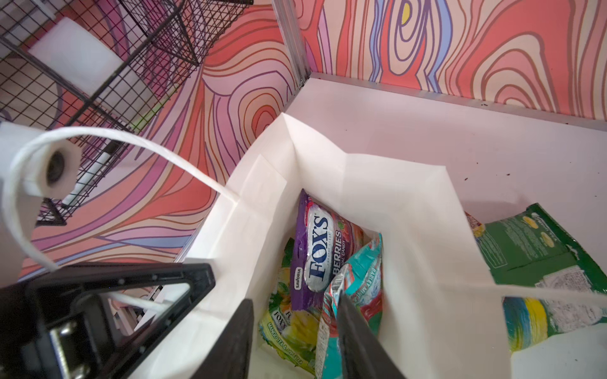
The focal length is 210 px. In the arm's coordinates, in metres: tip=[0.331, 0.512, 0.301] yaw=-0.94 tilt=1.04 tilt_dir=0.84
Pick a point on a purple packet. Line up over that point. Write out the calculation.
Purple packet: pixel (317, 249)
Going straight down, the gripper lands at: (350, 318)
Error right in the image ≈ -0.015 m
Error up in the image ≈ 0.066 m
Image right, in the arm's axes = (cos(yaw), sin(yaw)) = (cos(-0.94), sin(-0.94)) = (0.590, -0.808)
Image up, in the arm's axes = (-sin(yaw), cos(yaw)) = (0.808, 0.590)
Move = error right × image right + error up × image up = -0.015 × (0.590, -0.808) + 0.066 × (0.808, 0.590) = (0.044, 0.051) m
Target = tip + move = (0.331, 0.512) + (0.044, 0.051) = (0.375, 0.563) m
Length of the move = √(0.044² + 0.051²) = 0.067 m
Lined up before moving (within 0.02 m)? 0.067 ≥ 0.02, so no
